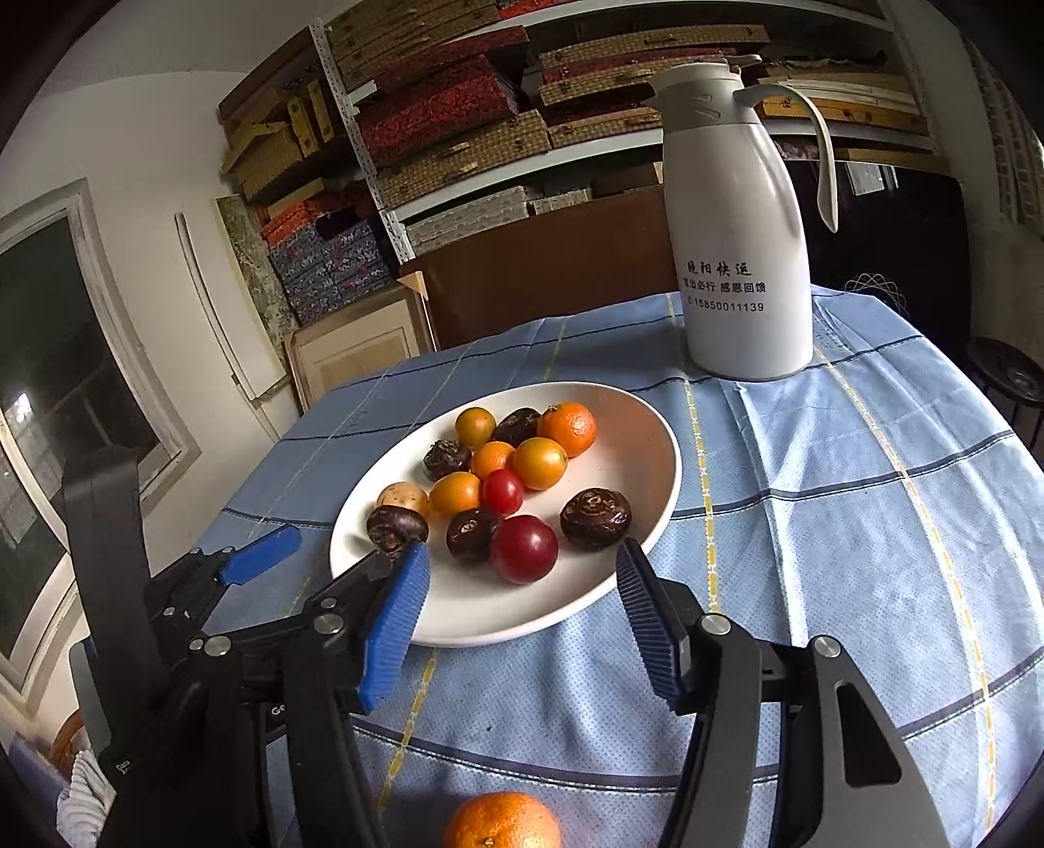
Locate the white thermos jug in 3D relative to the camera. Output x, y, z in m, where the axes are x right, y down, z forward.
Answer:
[0.174, -0.170, 0.264]
